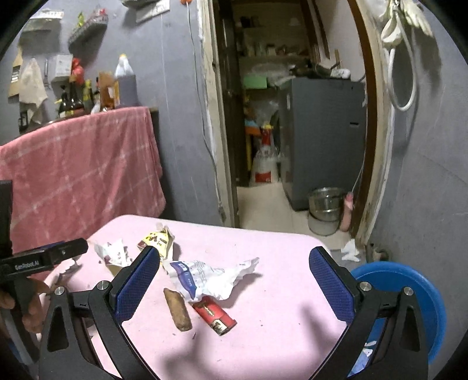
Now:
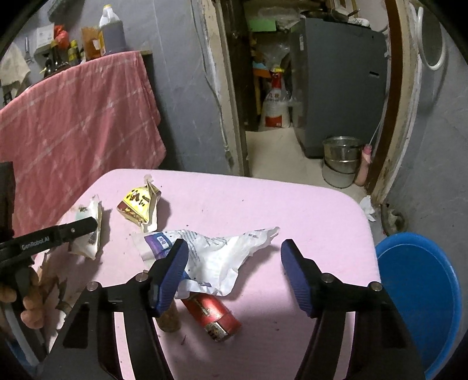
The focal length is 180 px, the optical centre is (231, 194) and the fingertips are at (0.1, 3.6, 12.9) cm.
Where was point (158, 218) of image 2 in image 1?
[173, 255]
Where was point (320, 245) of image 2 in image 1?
[293, 271]
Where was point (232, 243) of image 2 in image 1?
[228, 271]
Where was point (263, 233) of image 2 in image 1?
[249, 261]
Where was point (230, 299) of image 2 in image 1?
[228, 307]
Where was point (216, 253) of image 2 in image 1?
[217, 277]
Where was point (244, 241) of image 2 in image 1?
[236, 269]
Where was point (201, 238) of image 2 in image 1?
[208, 266]
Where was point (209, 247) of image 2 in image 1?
[213, 273]
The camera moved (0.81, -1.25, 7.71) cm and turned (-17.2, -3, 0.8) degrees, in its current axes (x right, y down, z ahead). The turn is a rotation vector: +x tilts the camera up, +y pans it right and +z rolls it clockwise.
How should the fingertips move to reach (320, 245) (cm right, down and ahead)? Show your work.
In image 1: (293, 271)
Lens distortion: too large to triangulate
Depth by eye ≈ 14.3 cm
Right of the camera ≈ 7.9 cm
Down from the camera ≈ 4.5 cm
From the fingertips = (right, down, depth) - fingertips = (7.9, 4.5, 14.3) - (0.1, 3.6, 12.9) = (7.8, 0.9, 1.4) cm
Would the fingertips close on that exact spot? no
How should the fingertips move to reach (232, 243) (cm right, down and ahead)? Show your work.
In image 1: (228, 271)
Lens distortion: too large to triangulate
Depth by eye ≈ 12.6 cm
Right of the camera = (x - centre x) * depth / focal length = (232 - 231) * 12.6 / 180 = 0.1 cm
Down from the camera = (y - centre y) * depth / focal length = (243 - 194) * 12.6 / 180 = 3.4 cm
From the fingertips = (right, down, depth) - fingertips = (0.1, 3.4, 12.6) - (0.1, 3.6, 12.9) = (0.0, -0.2, -0.3) cm
Would the fingertips close on that exact spot? yes
